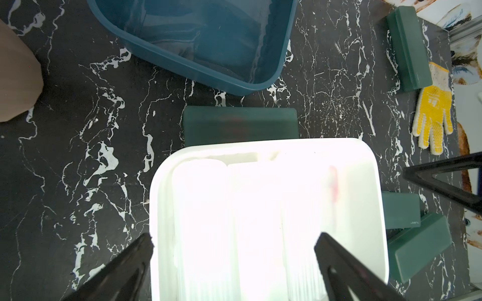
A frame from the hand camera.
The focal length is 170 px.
the teal storage box located at x=182, y=59 sideways distance from gripper (inches; positive means right) = -2.5
the white storage box located at x=160, y=198 distance (gripper tips) (inches) = 5.0
EE vertical move in image to aim at the teal storage box located at x=182, y=59 = up
fingertips to the teal storage box located at x=182, y=59 along approach axis (inches) = 6.5
